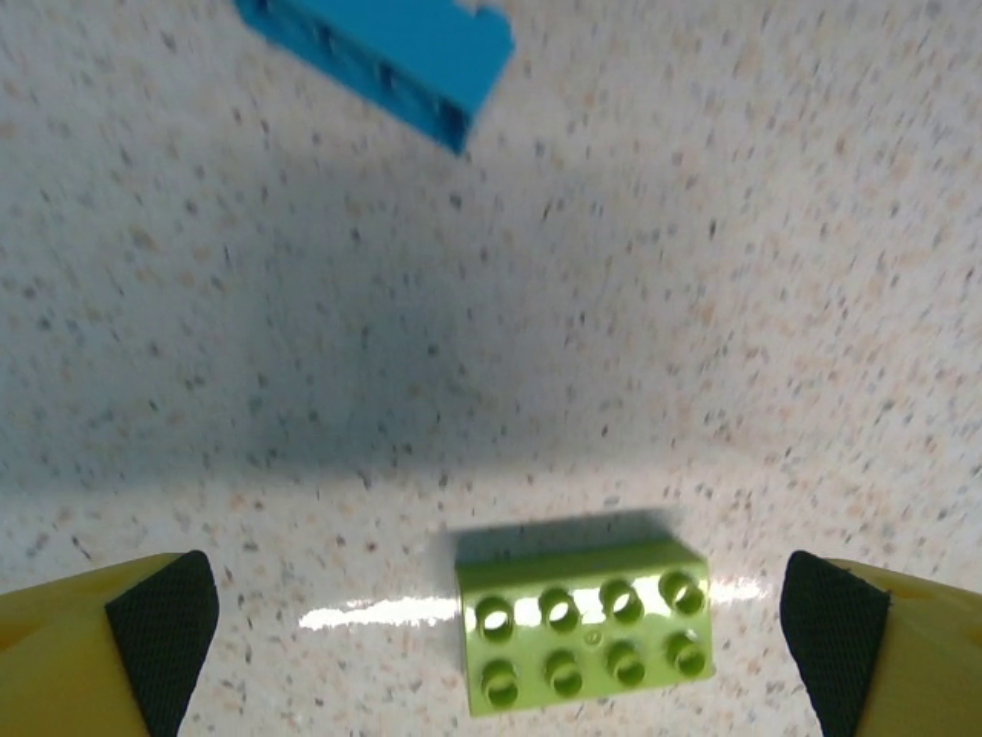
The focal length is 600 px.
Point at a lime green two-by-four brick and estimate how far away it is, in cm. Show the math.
Position in the image: (611, 621)
Edges: (465, 640), (707, 612)
Span in pixels = sqrt((707 - 465)^2 + (640 - 612)^2) = 244 px
Physical span ≈ 6.2 cm
Depth = focal length * physical span / span in pixels = 600 * 6.2 / 244 = 15.2 cm
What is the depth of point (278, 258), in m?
0.152
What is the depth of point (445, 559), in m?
0.161
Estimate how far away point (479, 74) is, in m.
0.127
